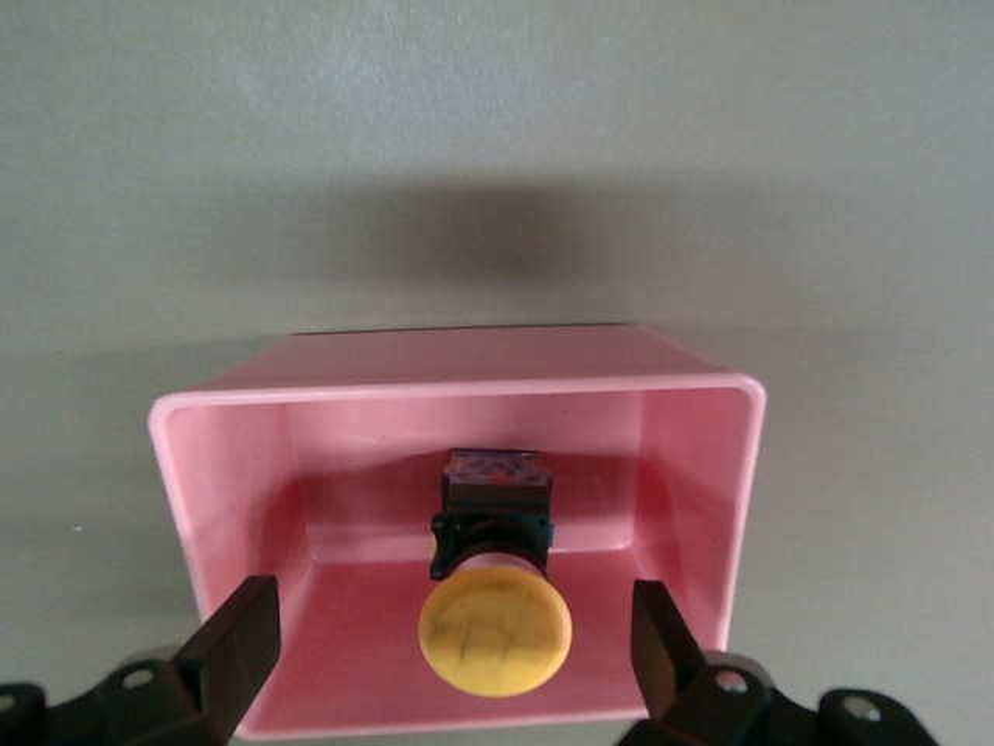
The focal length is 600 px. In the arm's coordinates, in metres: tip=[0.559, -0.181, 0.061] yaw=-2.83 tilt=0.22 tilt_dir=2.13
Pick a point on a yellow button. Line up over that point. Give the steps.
Yellow button: at (494, 630)
Spot straight below the gripper: (461, 594)
Gap right in the image ~ 0.008 m
Gap up in the image ~ 0.002 m
Image right, in the arm's axes = (cos(yaw), sin(yaw)) = (cos(-2.83), sin(-2.83)) = (-0.952, -0.307)
Image up, in the arm's axes = (-sin(yaw), cos(yaw)) = (0.307, -0.952)
Move = gap right * image right + gap up * image up = 0.008 * (-0.952, -0.307) + 0.002 * (0.307, -0.952) = (-0.007, -0.004) m
Target = tip + move = (0.559, -0.181) + (-0.007, -0.004) = (0.552, -0.185) m
Distance to move = sqrt((-0.007)**2 + (-0.004)**2) = 0.008 m
Lined up before moving (within 0.02 m)? 0.008 < 0.02, so yes
